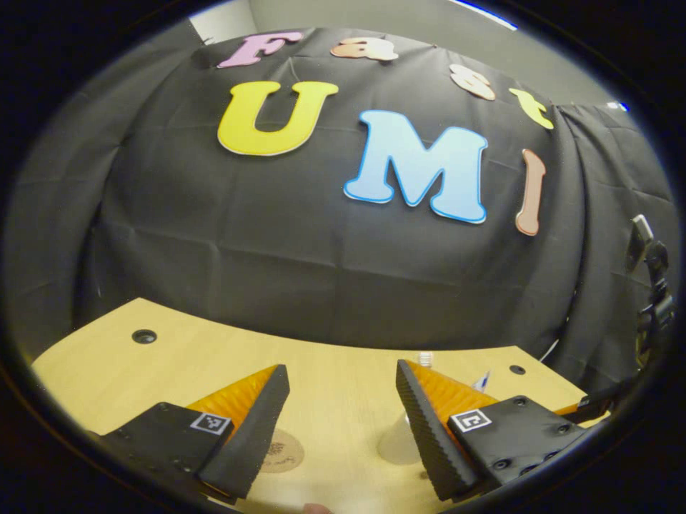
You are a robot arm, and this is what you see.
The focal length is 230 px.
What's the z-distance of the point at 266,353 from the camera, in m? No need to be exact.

0.45m

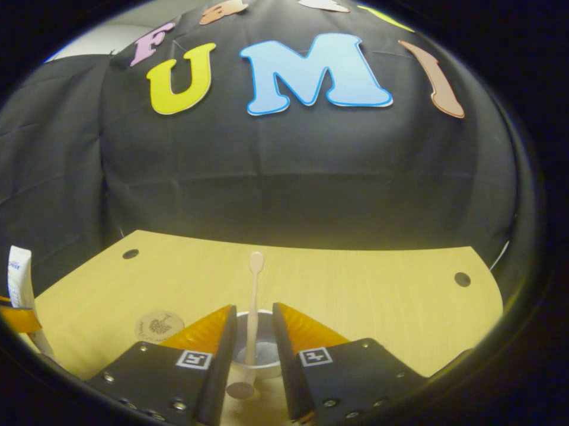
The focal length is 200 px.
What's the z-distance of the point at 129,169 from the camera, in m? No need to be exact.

0.58m

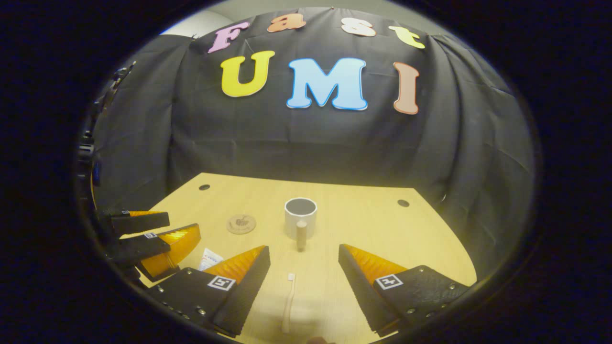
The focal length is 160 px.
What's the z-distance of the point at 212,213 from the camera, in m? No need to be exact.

0.42m

